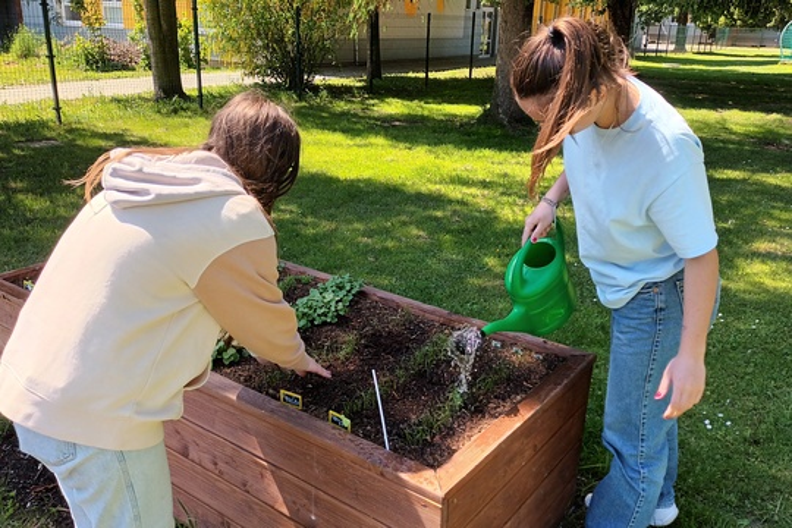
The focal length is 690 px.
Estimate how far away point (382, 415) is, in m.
1.964
